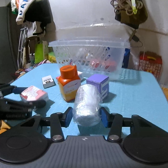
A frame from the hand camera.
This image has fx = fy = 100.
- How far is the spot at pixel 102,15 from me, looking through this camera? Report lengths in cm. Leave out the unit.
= 80.4
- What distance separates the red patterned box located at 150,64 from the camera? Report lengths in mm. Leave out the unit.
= 788
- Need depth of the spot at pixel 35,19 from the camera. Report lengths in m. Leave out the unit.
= 0.827
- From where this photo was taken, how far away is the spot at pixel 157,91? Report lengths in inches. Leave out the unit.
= 9.2
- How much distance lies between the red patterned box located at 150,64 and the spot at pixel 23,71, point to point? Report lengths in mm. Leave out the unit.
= 1638
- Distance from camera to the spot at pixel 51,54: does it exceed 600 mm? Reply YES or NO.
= YES
